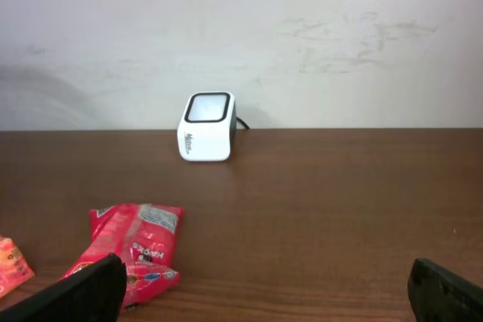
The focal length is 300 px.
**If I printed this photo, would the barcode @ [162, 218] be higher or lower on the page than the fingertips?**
Higher.

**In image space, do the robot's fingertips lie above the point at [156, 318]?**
Yes.

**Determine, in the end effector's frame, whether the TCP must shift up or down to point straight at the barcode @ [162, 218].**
Down.

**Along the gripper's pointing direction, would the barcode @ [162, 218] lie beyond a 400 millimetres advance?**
No.

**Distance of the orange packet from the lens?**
Approximately 283 millimetres.

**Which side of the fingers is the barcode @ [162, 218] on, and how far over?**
119 millimetres left.

